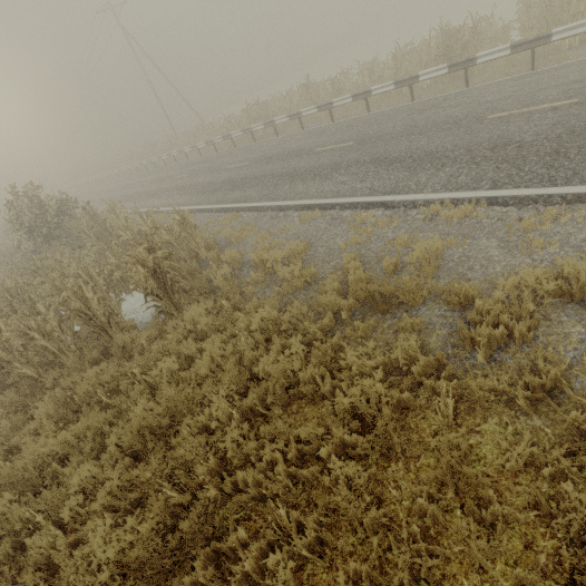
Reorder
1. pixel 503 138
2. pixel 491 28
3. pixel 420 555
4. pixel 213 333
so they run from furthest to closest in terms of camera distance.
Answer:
pixel 491 28 → pixel 503 138 → pixel 213 333 → pixel 420 555

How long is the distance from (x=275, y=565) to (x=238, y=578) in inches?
16.0

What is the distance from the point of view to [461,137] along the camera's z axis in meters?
8.95

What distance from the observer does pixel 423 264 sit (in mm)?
5424

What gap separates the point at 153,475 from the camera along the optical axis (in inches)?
174

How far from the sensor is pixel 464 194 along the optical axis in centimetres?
698

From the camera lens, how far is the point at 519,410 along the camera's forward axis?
3.66 m

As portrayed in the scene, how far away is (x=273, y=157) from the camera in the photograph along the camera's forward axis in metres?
15.3

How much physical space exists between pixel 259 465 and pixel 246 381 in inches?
64.5

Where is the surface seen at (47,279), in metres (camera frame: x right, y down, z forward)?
(-7.60, -0.41, 10.76)

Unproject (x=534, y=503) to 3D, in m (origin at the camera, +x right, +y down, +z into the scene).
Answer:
(2.05, 1.80, 3.01)

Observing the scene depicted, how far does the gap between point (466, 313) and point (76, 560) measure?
18.2ft

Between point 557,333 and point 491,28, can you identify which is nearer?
point 557,333

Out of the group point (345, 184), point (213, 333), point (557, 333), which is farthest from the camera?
point (345, 184)

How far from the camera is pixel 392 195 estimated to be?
813 centimetres

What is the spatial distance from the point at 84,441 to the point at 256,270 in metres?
4.71

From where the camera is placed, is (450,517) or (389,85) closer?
(450,517)

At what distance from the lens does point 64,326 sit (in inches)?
366

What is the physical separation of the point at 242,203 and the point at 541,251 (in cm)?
910

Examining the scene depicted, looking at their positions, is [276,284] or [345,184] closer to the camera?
[276,284]
